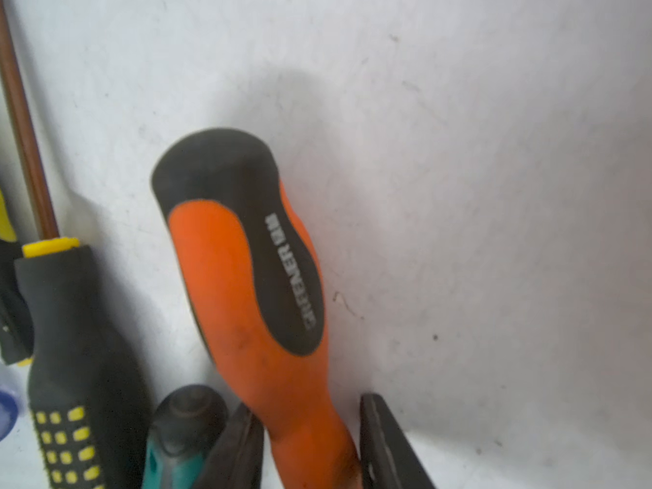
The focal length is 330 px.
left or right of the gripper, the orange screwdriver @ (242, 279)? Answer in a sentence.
Horizontally, the orange screwdriver @ (242, 279) is offset from the gripper to the left.
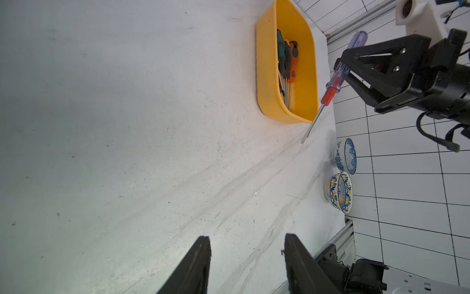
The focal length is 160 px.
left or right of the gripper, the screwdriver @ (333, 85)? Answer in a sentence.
Horizontally, the screwdriver @ (333, 85) is offset from the gripper to the right.
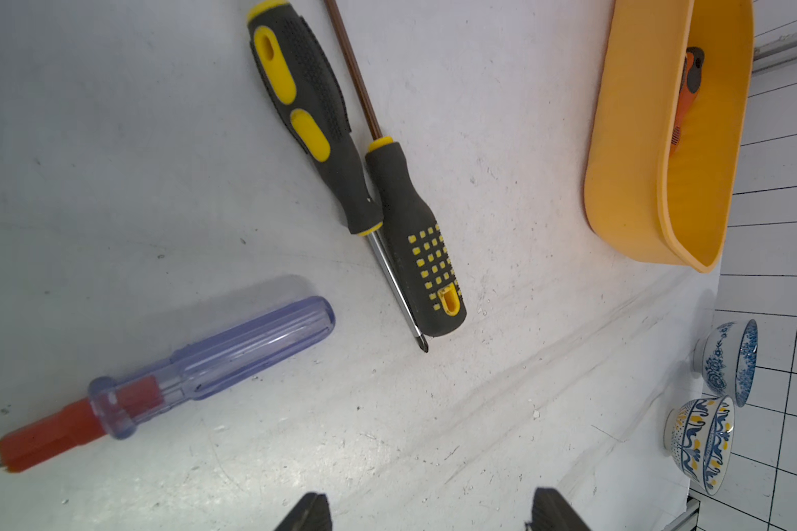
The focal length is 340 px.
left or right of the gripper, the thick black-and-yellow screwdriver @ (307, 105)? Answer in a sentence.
Horizontally, the thick black-and-yellow screwdriver @ (307, 105) is offset from the gripper to the left.
